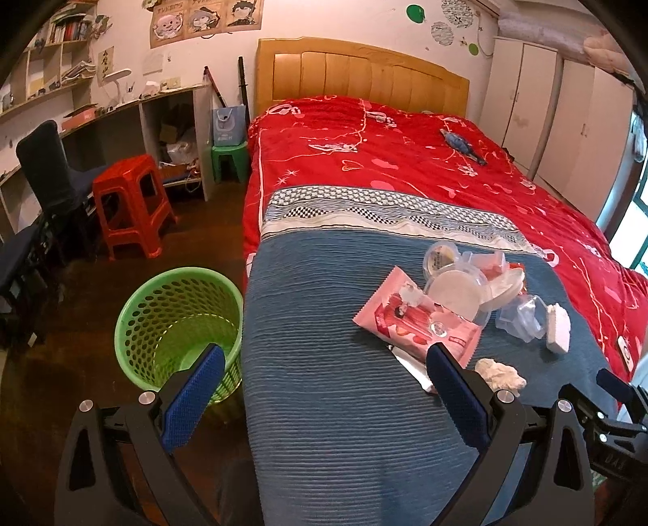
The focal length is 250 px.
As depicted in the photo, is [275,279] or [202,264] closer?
[275,279]

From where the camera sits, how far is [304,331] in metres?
0.28

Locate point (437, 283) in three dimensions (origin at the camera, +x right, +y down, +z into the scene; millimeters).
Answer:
(137, 10, 279)

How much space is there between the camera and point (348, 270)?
0.34m

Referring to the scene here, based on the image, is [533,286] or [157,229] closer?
[533,286]

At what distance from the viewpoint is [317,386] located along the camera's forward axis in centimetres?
22.6

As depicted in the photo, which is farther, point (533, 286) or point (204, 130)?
point (204, 130)

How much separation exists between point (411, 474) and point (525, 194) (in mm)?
1210

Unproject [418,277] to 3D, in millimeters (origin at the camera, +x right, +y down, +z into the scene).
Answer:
(141, 4, 352)

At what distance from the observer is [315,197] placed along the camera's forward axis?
49.6cm

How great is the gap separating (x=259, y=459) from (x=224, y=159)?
181.2cm

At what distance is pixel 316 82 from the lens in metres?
1.34

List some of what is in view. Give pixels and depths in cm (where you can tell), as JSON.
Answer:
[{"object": "dark chair", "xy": [49, 170]}, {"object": "green mesh bin", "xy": [178, 324]}, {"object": "pink wrapper", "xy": [417, 320], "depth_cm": 25.3}, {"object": "blue toy", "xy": [462, 144], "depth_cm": 111.6}, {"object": "red quilt", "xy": [385, 162], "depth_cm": 74.2}, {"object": "red stool", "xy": [132, 204], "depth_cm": 86.3}]

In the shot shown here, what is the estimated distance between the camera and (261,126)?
105.8cm

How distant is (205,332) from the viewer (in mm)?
586

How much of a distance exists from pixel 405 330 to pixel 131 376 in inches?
16.31

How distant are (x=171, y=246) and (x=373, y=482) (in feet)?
4.30

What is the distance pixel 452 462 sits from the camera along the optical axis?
161 millimetres
